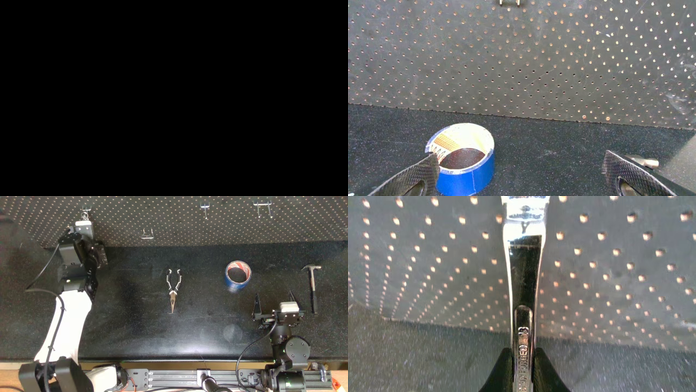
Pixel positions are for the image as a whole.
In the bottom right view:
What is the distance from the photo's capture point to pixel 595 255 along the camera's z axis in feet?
0.40

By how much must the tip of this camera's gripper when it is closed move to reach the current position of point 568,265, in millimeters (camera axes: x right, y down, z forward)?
(38, -58, 39)

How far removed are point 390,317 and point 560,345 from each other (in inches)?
11.72

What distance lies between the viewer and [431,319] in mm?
285

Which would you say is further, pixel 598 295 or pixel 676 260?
pixel 598 295

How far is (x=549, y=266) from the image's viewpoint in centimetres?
14.0

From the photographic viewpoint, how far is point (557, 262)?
0.449 ft

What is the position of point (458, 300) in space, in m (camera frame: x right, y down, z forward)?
(-0.072, 0.007, 0.213)

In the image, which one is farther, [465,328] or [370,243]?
[465,328]

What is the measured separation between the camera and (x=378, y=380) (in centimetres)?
26.5

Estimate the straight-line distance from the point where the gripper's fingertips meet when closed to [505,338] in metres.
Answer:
0.18

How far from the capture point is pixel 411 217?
12.1 centimetres

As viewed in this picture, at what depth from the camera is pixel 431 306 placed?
24.3cm

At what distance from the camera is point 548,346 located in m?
0.26

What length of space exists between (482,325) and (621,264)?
20.5 centimetres

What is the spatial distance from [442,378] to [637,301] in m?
0.27

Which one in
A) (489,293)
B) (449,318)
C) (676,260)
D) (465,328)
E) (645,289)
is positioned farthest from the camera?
(465,328)

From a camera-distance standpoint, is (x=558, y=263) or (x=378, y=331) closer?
(x=558, y=263)

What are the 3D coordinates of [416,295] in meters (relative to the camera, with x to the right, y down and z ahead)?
(-0.127, 0.000, 0.219)

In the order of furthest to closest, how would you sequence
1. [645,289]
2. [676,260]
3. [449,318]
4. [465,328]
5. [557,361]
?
[465,328] → [449,318] → [557,361] → [645,289] → [676,260]

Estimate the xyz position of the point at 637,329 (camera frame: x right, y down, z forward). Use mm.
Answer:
(138, 41, 203)

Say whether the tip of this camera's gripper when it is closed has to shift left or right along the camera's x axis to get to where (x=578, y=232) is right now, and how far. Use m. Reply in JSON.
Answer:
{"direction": "right", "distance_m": 0.037}

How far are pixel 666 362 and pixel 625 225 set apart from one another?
0.22m

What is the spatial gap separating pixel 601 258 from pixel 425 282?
17.3 cm

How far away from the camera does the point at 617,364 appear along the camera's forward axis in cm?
23.4

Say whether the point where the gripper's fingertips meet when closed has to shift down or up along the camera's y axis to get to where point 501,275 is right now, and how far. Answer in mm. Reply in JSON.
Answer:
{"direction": "up", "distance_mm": 53}
